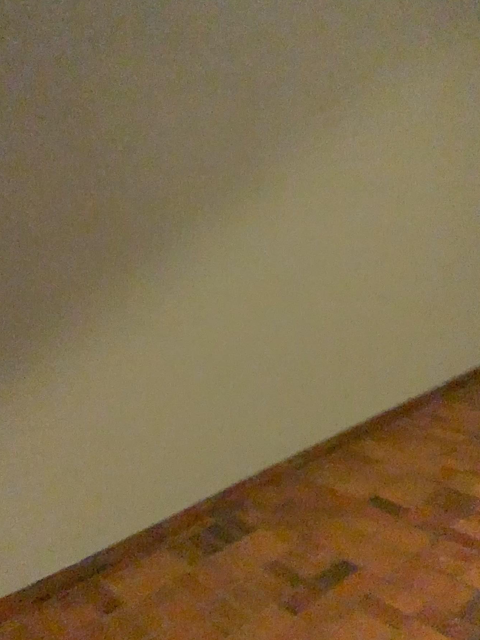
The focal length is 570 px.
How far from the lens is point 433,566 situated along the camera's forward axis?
94.9 inches

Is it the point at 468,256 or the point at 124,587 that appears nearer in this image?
the point at 124,587

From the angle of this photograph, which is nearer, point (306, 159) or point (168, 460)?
point (168, 460)

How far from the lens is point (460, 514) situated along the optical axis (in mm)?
2757

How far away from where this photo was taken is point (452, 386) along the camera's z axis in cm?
416

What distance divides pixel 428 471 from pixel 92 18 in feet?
8.96

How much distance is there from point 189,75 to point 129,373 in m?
1.34

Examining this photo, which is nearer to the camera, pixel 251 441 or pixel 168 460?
pixel 168 460

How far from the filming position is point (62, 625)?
220 cm

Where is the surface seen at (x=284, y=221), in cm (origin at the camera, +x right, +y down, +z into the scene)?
(23, -51, 299)

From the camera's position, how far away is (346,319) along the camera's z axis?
3470 millimetres

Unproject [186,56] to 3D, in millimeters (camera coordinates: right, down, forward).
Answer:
(-234, -1161, 2504)

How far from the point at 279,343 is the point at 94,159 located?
1.38 m

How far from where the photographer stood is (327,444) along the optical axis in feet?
11.5

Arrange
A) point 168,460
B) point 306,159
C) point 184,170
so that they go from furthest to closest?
point 306,159 → point 168,460 → point 184,170

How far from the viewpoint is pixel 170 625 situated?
7.12 ft

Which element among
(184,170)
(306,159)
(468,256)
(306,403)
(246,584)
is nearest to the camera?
(246,584)

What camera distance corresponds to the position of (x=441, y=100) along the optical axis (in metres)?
3.61

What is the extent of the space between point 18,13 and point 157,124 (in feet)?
2.17

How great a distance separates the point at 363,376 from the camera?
3.70 m

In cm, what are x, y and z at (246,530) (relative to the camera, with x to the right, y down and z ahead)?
(3, 99, 273)

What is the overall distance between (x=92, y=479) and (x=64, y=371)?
1.64 ft

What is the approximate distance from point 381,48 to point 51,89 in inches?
83.0
